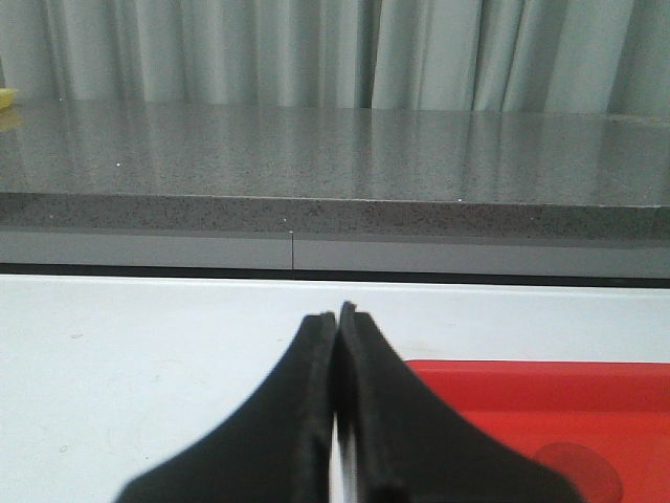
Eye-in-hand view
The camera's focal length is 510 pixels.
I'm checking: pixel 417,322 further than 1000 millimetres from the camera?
Nope.

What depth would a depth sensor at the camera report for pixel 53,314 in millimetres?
~493 millimetres.

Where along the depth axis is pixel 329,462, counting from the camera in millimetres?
~85 millimetres.

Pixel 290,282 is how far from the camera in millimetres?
~565 millimetres.

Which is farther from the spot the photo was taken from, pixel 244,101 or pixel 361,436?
Pixel 244,101.

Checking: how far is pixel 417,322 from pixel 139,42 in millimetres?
~881 millimetres.

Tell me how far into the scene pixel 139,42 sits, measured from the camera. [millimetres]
~1064 millimetres.

